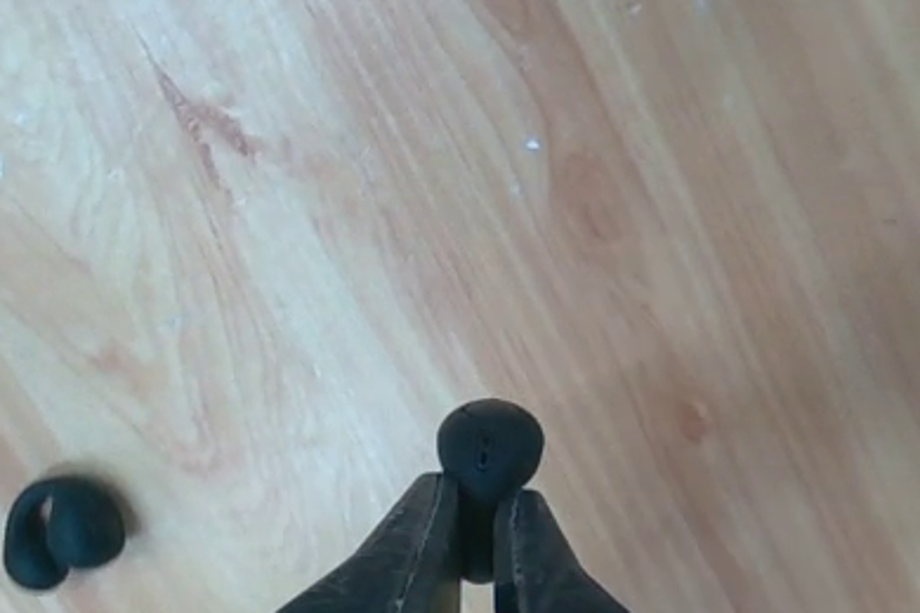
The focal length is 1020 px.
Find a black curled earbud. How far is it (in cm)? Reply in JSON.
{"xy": [67, 517], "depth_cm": 20.6}
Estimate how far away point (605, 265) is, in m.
0.198
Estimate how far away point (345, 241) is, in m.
0.200
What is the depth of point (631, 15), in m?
0.187
